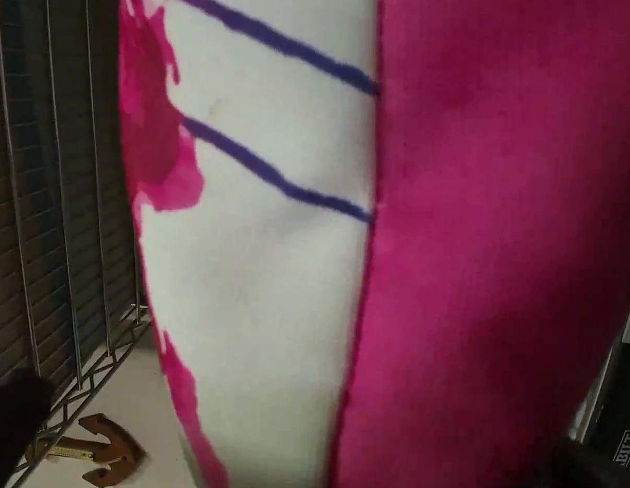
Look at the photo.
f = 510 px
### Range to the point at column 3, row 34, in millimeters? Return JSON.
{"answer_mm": 343}

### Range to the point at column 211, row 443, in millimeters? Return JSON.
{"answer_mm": 76}

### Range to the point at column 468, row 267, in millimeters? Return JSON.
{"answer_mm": 65}

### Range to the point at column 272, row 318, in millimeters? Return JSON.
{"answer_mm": 72}

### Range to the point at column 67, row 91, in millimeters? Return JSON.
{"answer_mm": 443}

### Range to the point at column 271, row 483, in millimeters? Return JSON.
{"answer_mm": 71}

